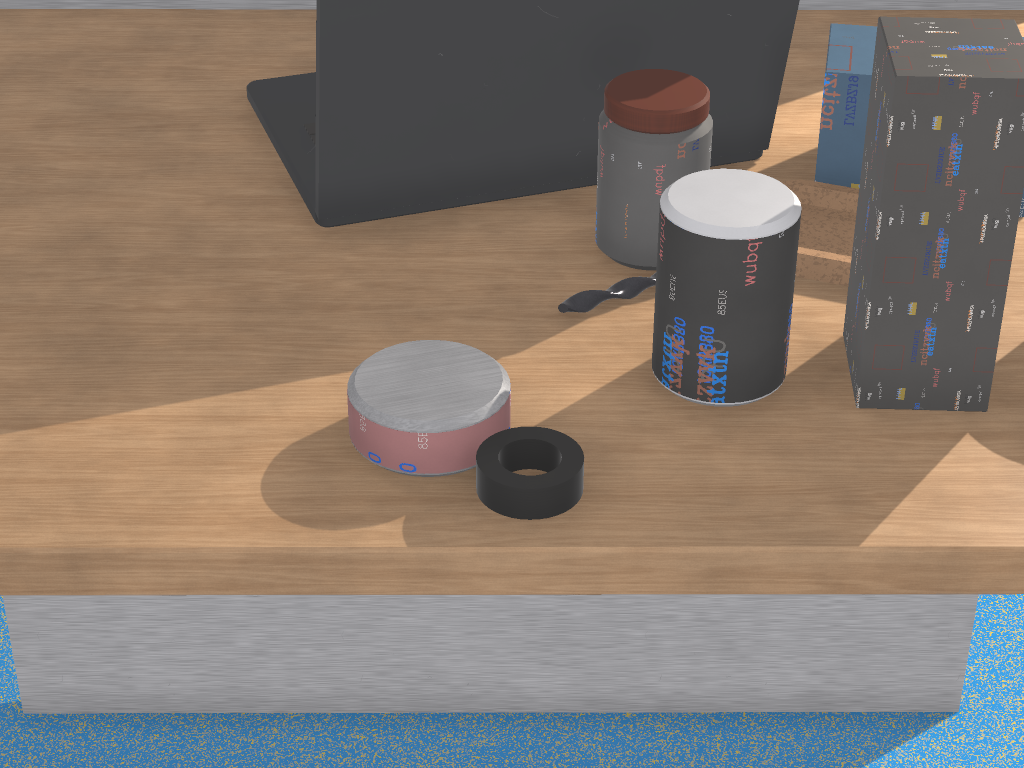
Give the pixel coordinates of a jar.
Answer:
(646, 156)

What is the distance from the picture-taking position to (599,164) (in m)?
1.172

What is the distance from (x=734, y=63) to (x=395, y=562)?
0.450m

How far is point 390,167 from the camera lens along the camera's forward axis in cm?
121.2

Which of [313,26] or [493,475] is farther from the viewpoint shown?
[313,26]

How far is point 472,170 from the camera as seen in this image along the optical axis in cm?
123.6

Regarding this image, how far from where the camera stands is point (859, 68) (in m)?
1.220

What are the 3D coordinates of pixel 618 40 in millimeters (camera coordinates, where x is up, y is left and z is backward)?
(209, -65, -1200)

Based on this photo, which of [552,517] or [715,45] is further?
[715,45]

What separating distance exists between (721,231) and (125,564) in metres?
0.342

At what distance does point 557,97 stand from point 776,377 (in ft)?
0.844

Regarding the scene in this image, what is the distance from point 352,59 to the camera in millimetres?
1145

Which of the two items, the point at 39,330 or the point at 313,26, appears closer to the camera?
the point at 39,330

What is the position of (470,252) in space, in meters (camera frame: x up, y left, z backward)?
(0.081, 0.025, -1.206)

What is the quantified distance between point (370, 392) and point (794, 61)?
0.572m

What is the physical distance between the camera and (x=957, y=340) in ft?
3.400

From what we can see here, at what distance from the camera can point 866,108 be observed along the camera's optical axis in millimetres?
1224

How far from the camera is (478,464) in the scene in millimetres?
986
